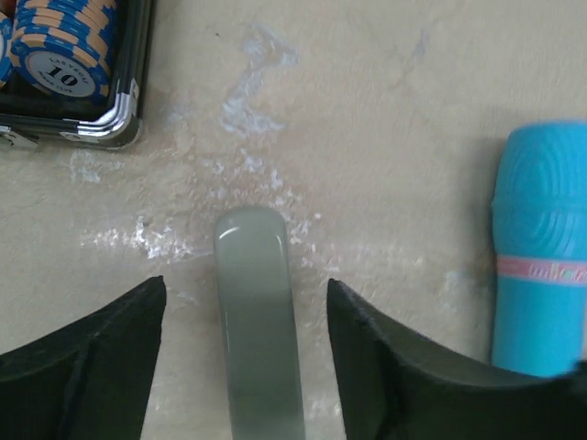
Which has the larger distance to the camera, the point at (285,247) or the point at (75,155)?

The point at (75,155) is further.

How far does the camera sit from the point at (387,52), in cm?

Looks like 21.1 cm.

Tell me which of the point at (495,276) and the point at (294,395) is more distant from the lens.

The point at (495,276) is more distant.

